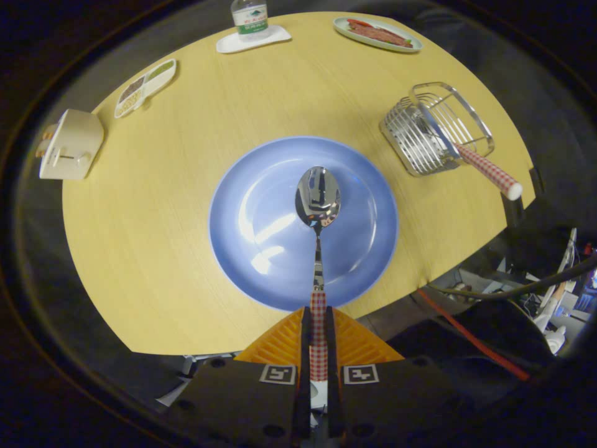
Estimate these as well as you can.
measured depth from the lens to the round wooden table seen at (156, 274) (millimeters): 258
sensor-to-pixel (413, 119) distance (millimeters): 176
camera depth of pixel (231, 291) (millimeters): 248
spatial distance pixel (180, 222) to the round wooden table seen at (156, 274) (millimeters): 115
